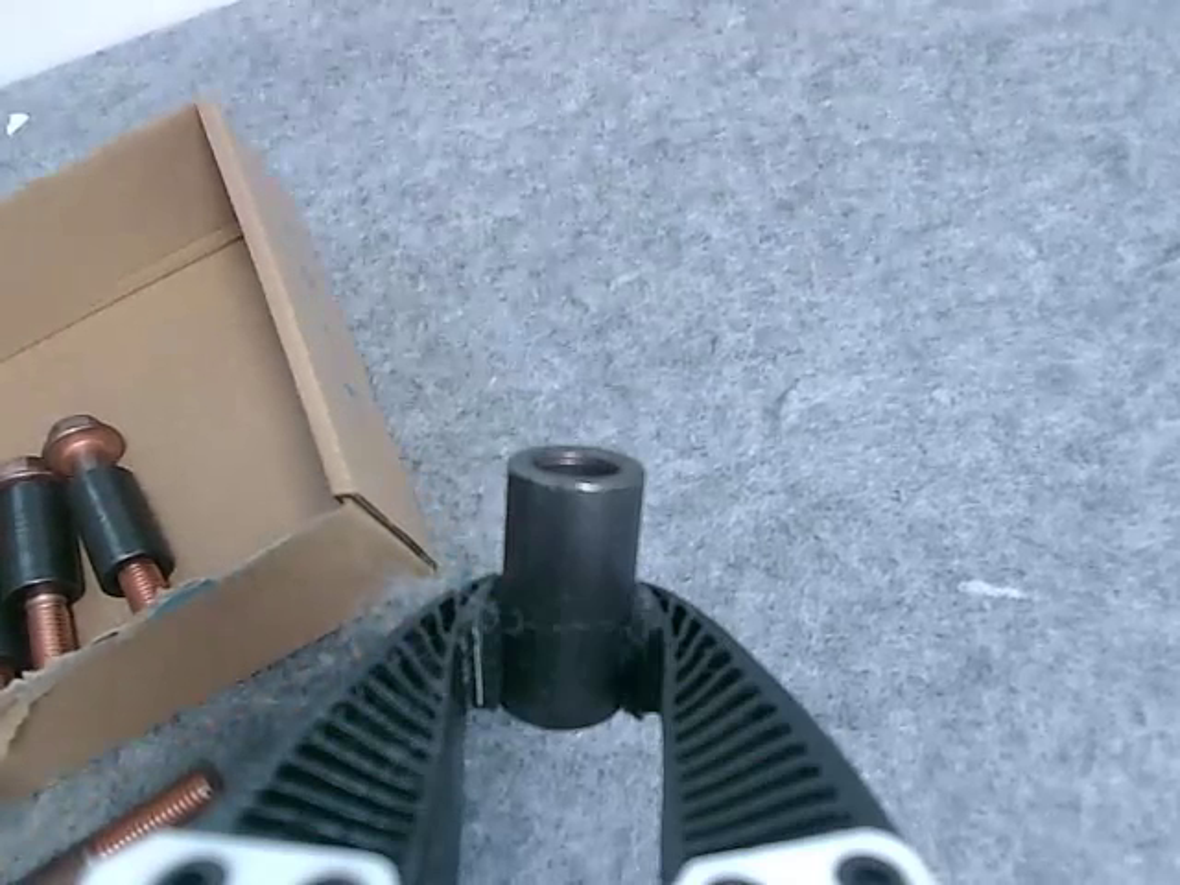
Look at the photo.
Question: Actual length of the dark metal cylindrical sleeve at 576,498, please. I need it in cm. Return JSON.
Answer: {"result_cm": 4.0}

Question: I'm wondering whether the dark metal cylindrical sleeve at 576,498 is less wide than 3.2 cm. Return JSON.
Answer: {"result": true}

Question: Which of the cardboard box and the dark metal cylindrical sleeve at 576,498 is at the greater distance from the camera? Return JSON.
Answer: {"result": "cardboard box"}

